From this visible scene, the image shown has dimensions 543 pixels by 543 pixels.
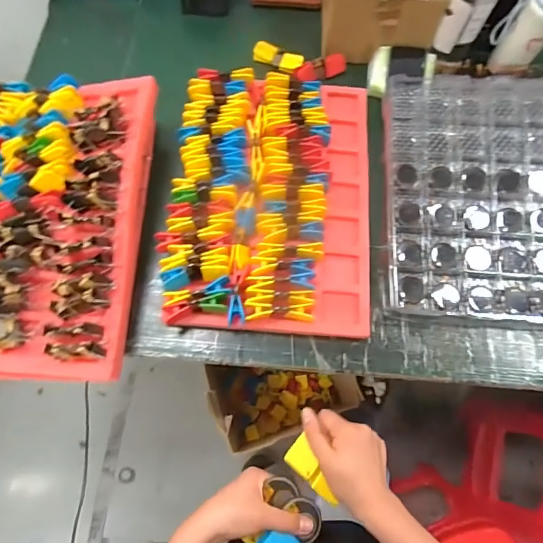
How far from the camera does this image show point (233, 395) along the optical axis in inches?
49.37

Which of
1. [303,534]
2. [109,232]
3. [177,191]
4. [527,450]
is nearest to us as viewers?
[303,534]

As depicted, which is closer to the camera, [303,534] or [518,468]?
[303,534]

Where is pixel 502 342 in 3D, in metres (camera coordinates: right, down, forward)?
(0.383, 0.117, 0.650)

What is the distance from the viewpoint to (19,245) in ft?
1.93

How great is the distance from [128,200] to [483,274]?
587 mm

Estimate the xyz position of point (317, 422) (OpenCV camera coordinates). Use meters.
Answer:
(0.052, 0.172, 0.446)

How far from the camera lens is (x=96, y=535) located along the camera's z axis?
3.894 feet

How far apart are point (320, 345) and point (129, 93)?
0.52 meters

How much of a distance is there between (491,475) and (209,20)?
1368mm

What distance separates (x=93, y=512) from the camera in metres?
1.20

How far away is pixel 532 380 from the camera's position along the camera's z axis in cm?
63.4

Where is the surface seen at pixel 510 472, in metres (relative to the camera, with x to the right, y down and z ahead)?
(0.791, 0.665, 1.299)

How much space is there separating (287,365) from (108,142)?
0.46 metres

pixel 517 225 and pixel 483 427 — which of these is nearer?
pixel 517 225

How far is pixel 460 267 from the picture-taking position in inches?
25.90

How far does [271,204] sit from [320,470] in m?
0.41

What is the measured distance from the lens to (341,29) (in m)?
0.77

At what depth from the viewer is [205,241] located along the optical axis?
2.110 ft

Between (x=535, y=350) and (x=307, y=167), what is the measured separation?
1.606 ft

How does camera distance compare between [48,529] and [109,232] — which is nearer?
[109,232]

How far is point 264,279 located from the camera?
2.004ft

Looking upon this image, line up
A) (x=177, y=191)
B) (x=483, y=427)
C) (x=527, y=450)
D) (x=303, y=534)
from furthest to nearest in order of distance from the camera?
1. (x=527, y=450)
2. (x=483, y=427)
3. (x=177, y=191)
4. (x=303, y=534)
